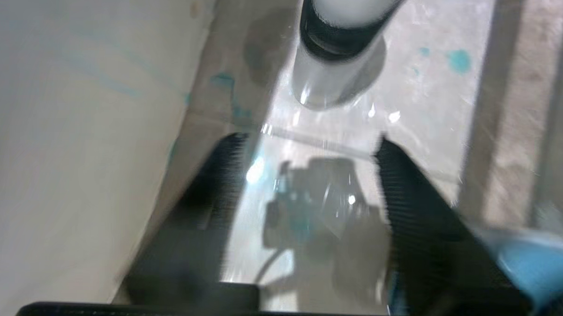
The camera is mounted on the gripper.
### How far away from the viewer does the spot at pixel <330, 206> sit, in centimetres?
It's 33.2 cm away.

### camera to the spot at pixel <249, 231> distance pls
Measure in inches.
Around 13.0 in.

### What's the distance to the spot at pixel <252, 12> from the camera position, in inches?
That's 13.9 in.

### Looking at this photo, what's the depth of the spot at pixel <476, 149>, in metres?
The camera is 0.319 m from the spot at pixel <476, 149>.

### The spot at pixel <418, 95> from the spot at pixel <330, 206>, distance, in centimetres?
Approximately 16.0 cm.

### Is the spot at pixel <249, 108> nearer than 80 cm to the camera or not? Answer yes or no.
yes

